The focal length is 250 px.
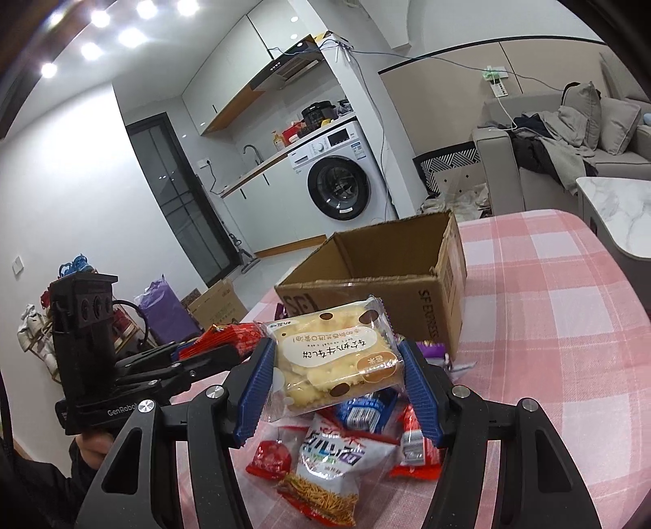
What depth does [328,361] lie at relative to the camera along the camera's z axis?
11.2 cm

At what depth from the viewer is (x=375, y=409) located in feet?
0.71

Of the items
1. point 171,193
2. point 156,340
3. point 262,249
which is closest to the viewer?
point 156,340

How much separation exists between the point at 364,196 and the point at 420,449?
2.02m

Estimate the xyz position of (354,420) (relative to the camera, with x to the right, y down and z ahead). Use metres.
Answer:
(0.017, 0.132, 0.211)

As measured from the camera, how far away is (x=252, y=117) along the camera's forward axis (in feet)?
8.94

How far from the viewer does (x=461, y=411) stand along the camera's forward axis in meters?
0.07

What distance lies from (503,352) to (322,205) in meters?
2.13

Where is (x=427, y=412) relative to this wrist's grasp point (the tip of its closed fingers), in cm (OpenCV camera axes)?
(3.0, 0.9, -5.5)

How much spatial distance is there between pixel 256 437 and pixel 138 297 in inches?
63.01

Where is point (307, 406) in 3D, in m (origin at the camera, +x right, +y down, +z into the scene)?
(-0.014, 0.057, 0.104)

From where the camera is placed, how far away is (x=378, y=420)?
0.21 meters

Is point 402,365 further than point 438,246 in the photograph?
No

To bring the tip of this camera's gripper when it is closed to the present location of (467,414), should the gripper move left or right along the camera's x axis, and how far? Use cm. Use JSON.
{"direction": "right", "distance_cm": 4.0}

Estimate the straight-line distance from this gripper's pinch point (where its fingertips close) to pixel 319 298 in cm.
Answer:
15.8

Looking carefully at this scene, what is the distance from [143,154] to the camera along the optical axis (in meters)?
2.00

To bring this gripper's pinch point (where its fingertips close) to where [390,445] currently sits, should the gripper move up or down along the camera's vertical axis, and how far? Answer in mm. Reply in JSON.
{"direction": "down", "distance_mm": 103}

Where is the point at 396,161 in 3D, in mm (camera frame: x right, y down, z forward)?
(485, -973, 1816)

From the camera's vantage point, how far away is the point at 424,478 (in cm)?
14.6

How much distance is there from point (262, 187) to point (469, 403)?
9.395ft

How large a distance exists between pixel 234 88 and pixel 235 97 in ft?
0.38

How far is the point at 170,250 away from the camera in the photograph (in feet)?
5.70

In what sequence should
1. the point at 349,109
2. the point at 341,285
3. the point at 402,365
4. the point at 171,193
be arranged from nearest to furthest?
the point at 402,365 → the point at 341,285 → the point at 349,109 → the point at 171,193

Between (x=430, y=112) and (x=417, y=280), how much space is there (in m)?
2.69

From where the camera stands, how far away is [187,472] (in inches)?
9.32

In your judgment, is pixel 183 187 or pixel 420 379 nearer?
pixel 420 379
